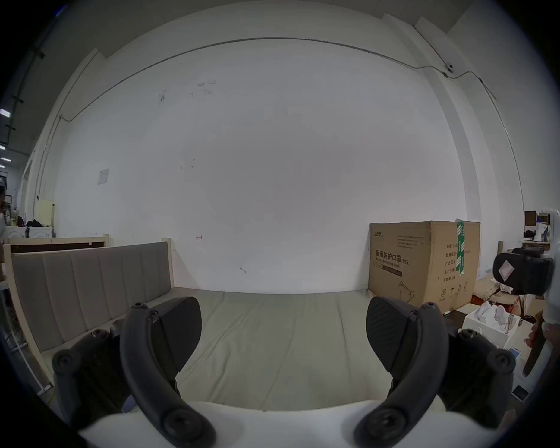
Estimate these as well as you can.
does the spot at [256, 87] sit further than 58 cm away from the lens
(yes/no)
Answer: yes
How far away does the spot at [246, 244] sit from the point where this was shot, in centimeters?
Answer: It's roughly 116.7 cm from the lens.
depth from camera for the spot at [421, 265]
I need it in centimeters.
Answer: About 60.8 cm.
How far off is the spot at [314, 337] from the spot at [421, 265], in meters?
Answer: Just about 0.585 m.
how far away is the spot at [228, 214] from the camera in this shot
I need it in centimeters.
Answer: I'd say 117.3 cm.
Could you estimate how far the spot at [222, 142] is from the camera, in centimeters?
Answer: Close to 118.7 cm.
